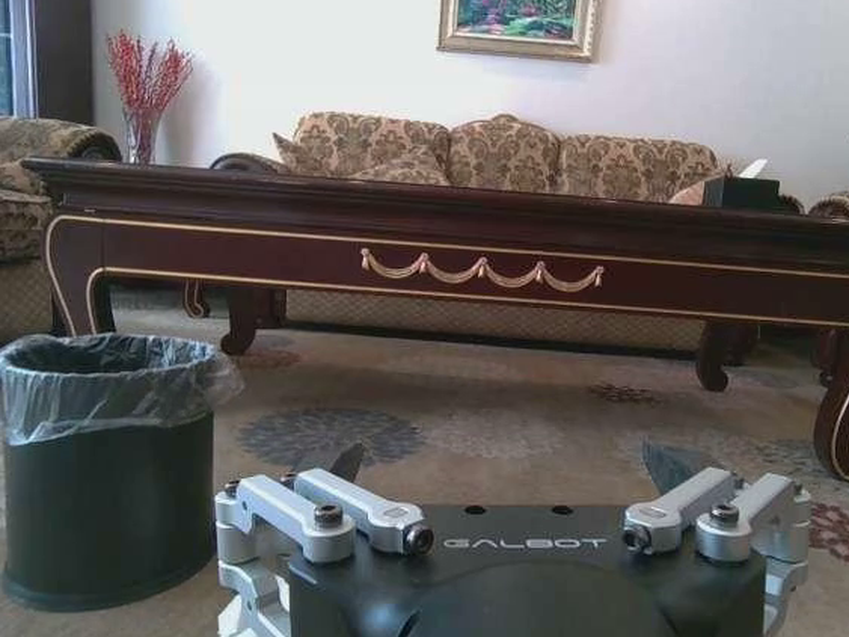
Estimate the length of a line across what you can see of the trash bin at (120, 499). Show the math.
Physical size ≈ 33.3 cm
Edge pixels: (120, 335), (120, 604)
Size in the image = 604 - 335 = 269 px
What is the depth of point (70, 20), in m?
2.862
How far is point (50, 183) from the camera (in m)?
1.060
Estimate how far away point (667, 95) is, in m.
3.045
